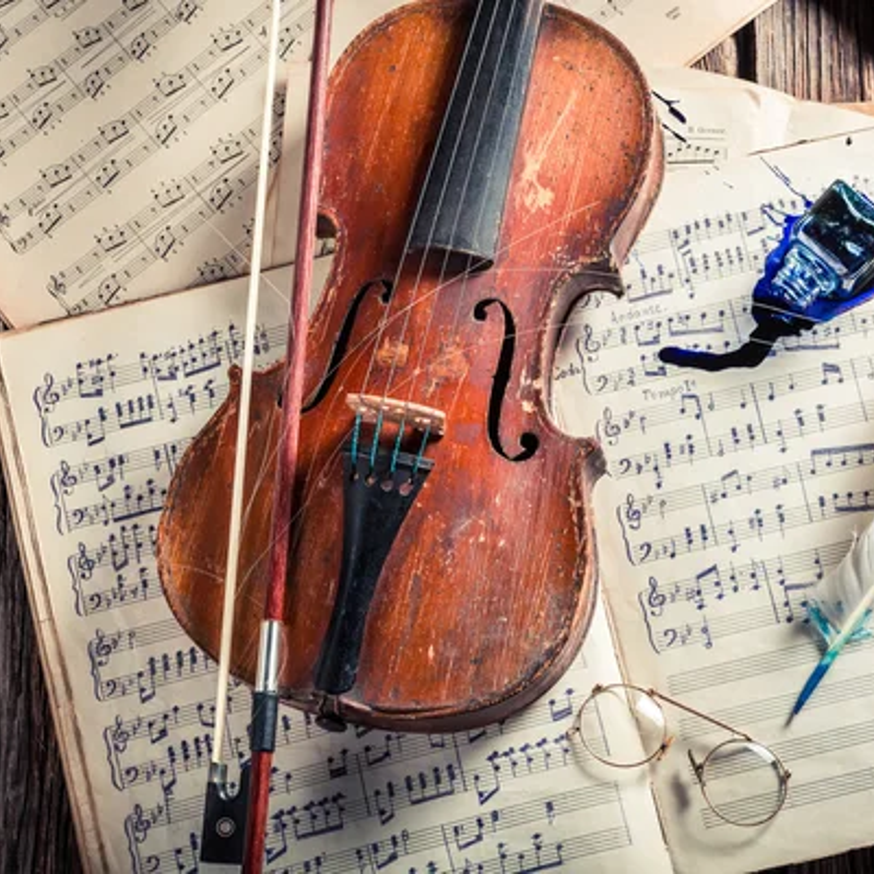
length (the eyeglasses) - 10.8 centimetres
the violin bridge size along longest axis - 4.4 centimetres
